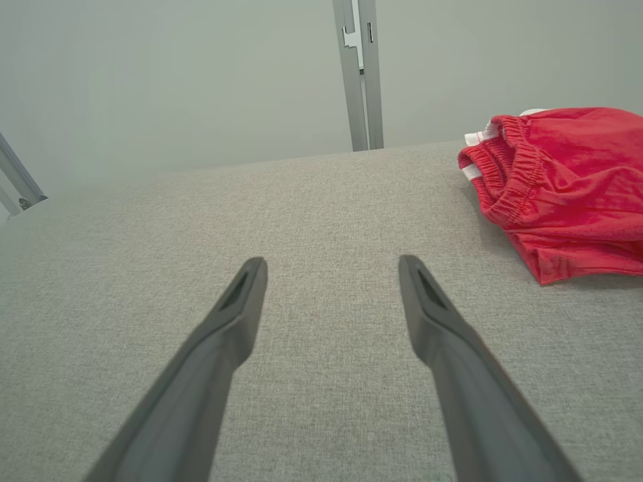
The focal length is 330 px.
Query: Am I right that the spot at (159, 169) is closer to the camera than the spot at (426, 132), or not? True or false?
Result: false
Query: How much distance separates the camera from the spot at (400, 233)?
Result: approx. 29.2 cm
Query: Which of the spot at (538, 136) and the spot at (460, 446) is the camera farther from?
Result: the spot at (538, 136)
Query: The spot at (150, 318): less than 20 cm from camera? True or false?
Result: false
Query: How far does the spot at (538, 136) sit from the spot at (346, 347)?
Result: approx. 23.2 cm
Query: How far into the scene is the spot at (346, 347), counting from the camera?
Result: approx. 21.8 cm
